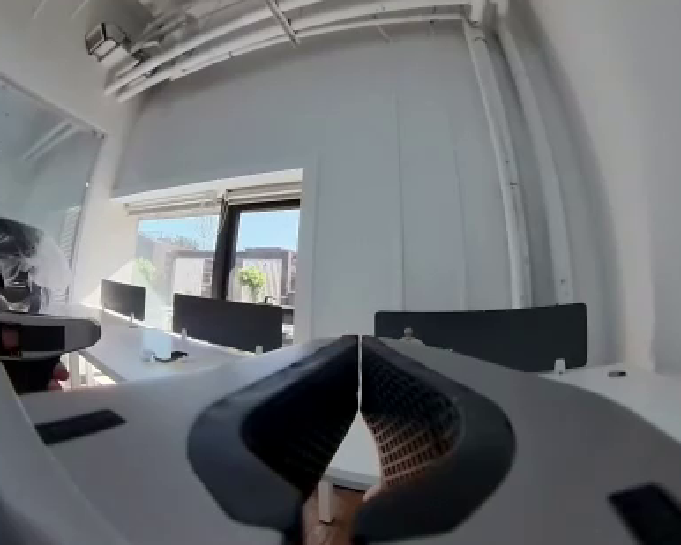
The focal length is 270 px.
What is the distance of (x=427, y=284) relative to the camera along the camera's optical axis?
1.221 metres

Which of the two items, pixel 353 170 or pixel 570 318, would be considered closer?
pixel 570 318

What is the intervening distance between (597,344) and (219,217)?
7.848 feet

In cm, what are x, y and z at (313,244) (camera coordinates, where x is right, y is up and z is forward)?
(-14.2, 14.3, 138.3)

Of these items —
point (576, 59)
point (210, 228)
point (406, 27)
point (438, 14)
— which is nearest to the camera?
point (576, 59)

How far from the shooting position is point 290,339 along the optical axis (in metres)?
1.515

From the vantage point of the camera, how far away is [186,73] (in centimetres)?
162.8

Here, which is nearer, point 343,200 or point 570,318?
point 570,318

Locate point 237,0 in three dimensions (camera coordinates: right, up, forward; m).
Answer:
(-1.002, 2.286, 1.522)

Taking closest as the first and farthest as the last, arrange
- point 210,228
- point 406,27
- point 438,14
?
point 438,14
point 406,27
point 210,228

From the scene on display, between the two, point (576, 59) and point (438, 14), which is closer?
point (576, 59)

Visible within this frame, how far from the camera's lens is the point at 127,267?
2.305 metres

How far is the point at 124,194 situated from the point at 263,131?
149.4 cm

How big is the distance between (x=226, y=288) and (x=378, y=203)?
1245mm

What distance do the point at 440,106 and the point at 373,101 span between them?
398 millimetres

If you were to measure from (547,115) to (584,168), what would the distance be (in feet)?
1.188

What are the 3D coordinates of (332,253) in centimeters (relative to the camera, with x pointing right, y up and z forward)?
(-4.1, 9.7, 137.0)

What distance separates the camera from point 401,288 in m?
1.257

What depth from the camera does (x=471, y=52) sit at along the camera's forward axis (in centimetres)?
108.4

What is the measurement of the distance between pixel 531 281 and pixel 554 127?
844mm

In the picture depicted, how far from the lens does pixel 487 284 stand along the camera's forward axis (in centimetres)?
113.5

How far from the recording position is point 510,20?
1044 millimetres

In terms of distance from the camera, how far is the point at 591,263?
97.2 cm
